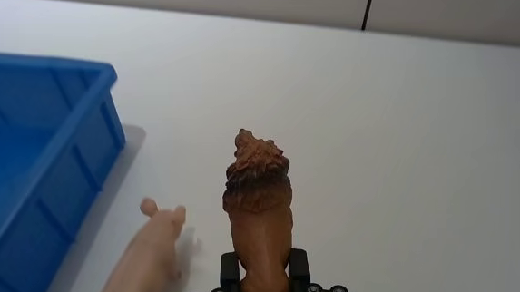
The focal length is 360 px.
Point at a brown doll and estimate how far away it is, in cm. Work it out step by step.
Pixel: (257, 212)
Endpoints: (230, 232), (291, 232)
Size in the image = 291 - 230 = 61 px
Real size: about 2.9 cm
Distance from the camera = focal length * real size / size in the image = 360 * 2.9 / 61 = 17.1 cm
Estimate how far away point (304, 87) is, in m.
0.38
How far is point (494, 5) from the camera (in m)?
0.41
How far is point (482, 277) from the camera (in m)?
0.23
